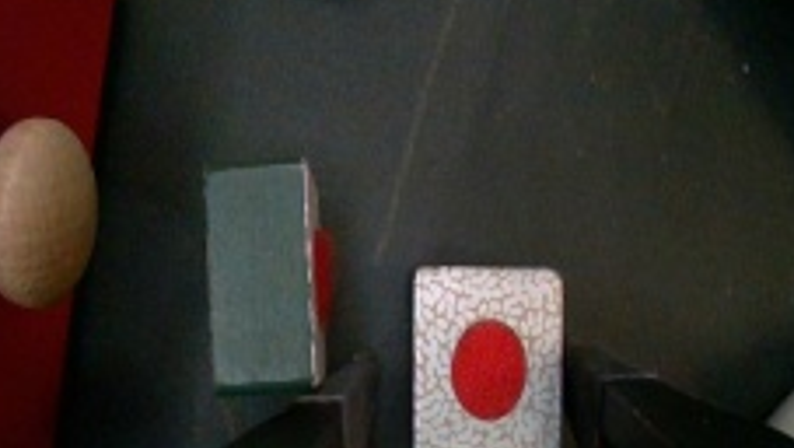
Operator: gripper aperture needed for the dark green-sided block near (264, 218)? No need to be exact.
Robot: Approx. 2 cm.
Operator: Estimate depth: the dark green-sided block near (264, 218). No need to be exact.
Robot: Approx. 12 cm.
